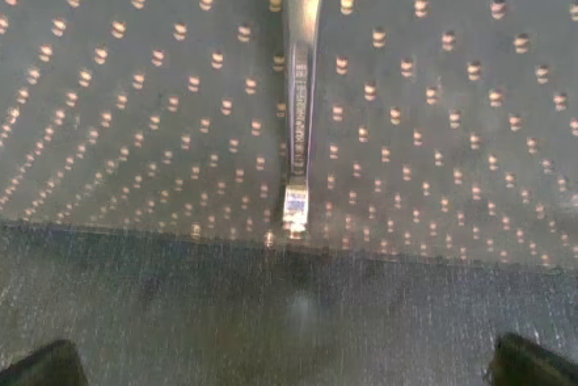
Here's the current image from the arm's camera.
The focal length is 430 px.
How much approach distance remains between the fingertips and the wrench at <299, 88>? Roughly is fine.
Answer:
Roughly 12cm ahead of the tips.
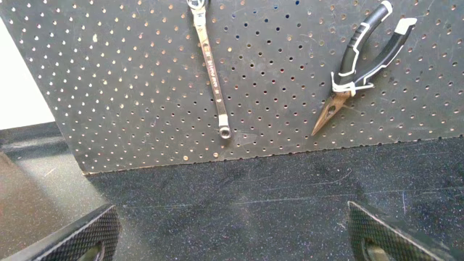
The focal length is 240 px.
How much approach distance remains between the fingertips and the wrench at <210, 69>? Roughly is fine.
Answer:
Roughly 24cm ahead of the tips.
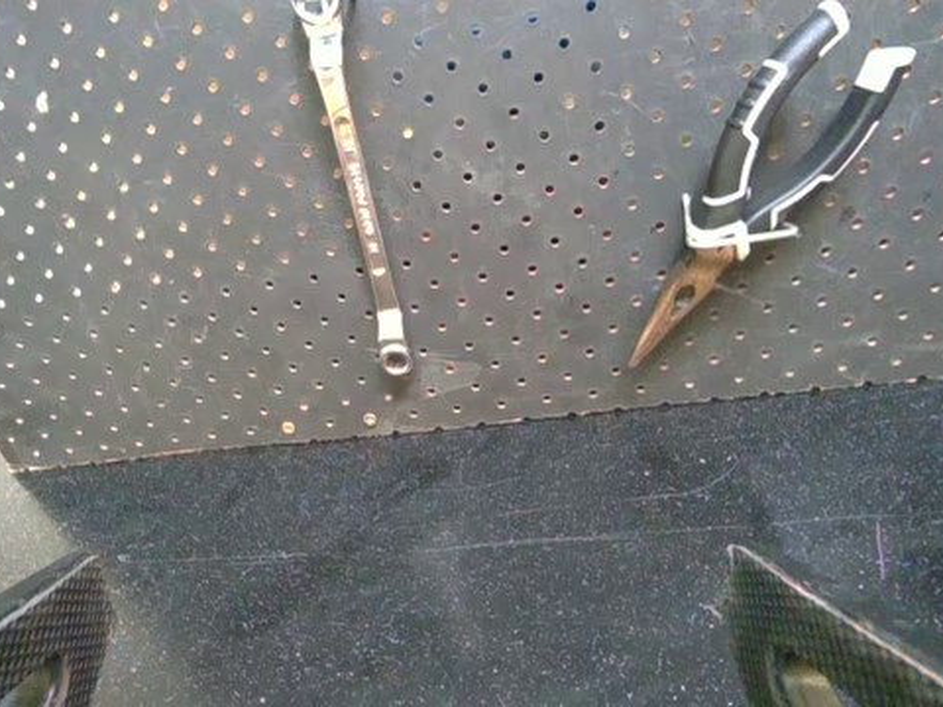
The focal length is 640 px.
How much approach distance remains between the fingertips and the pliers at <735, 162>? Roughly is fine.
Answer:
Roughly 22cm ahead of the tips.
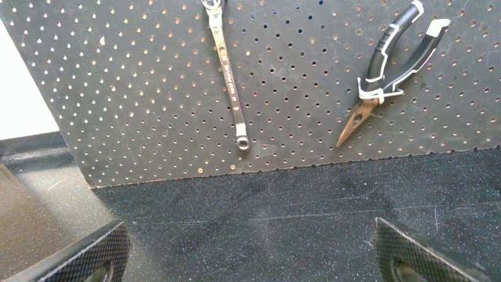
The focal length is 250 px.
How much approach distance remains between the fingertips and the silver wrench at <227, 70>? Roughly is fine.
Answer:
Roughly 24cm ahead of the tips.
